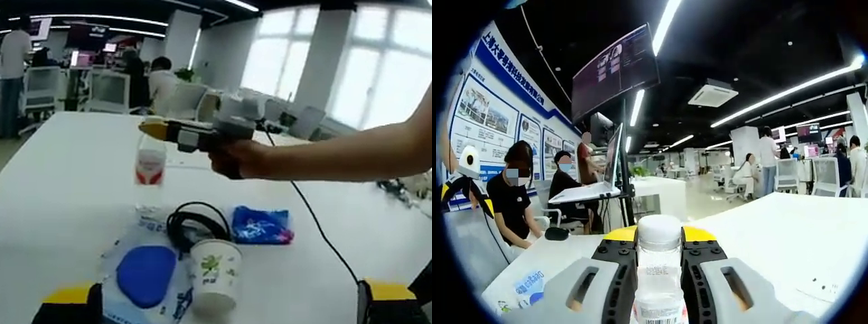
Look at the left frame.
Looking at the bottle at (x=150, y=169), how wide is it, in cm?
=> 5.2 centimetres wide.
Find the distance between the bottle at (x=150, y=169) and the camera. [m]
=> It's about 0.379 metres away.
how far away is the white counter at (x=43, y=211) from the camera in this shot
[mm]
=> Estimated at 338 millimetres.
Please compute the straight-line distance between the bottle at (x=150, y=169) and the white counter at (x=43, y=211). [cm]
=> approx 22.4 centimetres
